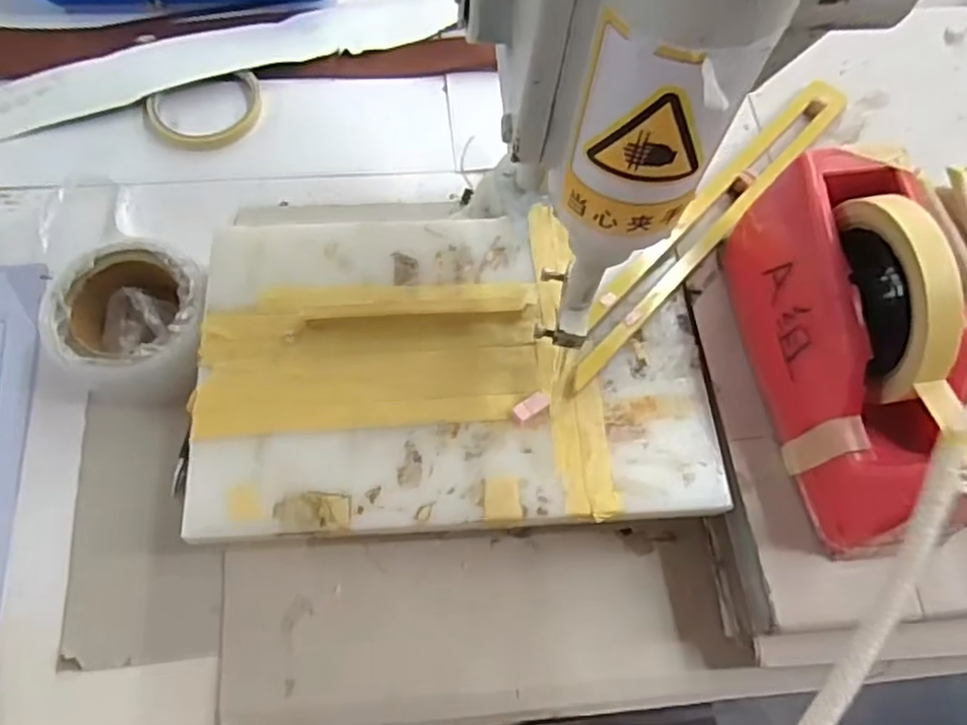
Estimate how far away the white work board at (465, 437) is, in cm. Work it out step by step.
Edges: (191, 399), (701, 375)
True span: about 30.7 cm
Span in the image = sqrt((701 - 191)^2 + (399 - 375)^2) = 511 px
Focal length: about 690 px
Depth = focal length * true span / span in the image = 690 * 30.7 / 511 = 41.5 cm
